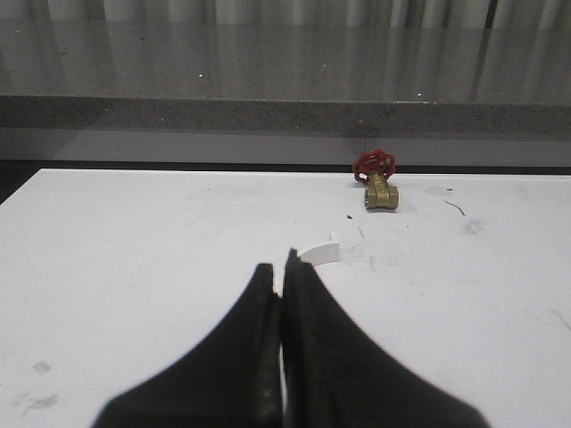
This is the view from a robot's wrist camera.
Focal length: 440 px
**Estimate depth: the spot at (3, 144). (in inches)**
22.2 in

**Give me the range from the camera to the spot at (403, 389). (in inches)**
2.5 in

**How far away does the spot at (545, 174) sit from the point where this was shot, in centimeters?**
58.3 cm

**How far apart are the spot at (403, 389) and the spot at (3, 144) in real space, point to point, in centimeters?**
63.4 cm

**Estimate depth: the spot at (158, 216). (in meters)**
0.474 m

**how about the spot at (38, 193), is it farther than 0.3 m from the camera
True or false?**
true

